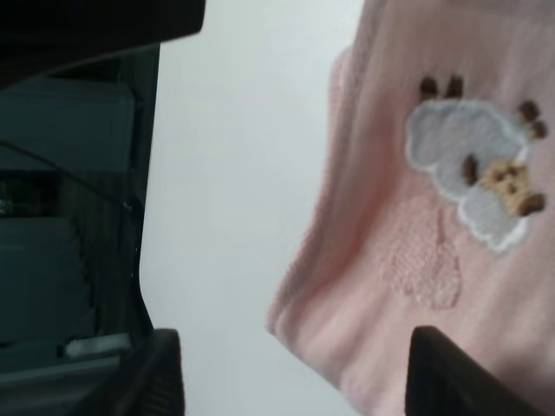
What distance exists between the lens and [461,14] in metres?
0.123

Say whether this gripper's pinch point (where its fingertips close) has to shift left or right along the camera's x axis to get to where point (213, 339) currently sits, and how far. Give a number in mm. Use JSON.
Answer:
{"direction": "left", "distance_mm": 51}

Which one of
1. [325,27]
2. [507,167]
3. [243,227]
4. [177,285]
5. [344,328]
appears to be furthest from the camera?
[177,285]

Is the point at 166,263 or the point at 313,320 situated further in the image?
the point at 166,263

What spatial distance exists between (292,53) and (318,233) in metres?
0.131

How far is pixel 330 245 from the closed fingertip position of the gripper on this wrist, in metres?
0.049

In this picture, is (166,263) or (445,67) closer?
(445,67)

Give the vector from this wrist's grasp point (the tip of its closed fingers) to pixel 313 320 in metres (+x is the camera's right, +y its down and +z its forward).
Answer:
(0.007, 0.005, 0.054)

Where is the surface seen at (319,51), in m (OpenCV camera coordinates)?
(0.019, -0.073, 0.238)

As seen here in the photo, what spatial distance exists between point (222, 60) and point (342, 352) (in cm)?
23.0

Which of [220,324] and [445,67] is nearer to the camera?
[445,67]

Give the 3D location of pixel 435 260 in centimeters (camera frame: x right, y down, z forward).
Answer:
(4.2, 1.3, 13.9)

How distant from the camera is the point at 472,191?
0.422 ft

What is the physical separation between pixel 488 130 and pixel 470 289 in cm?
3.9

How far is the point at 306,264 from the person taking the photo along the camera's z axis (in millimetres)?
165

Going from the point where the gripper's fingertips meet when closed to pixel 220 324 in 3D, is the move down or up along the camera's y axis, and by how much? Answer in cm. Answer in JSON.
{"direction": "down", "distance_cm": 4.8}

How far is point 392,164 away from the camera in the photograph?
0.488ft

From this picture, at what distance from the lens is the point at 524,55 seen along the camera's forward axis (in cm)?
11.4

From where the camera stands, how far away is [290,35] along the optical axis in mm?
261

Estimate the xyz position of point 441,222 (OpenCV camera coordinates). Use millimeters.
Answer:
(43, 3, 138)

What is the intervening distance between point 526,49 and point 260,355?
0.798ft

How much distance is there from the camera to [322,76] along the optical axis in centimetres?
23.8

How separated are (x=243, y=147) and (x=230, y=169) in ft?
0.082

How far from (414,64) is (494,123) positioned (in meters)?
0.026

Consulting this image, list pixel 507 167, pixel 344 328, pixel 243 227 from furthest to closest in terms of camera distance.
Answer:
pixel 243 227 > pixel 344 328 > pixel 507 167

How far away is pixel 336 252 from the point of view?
0.164m

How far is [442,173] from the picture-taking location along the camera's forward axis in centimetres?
13.6
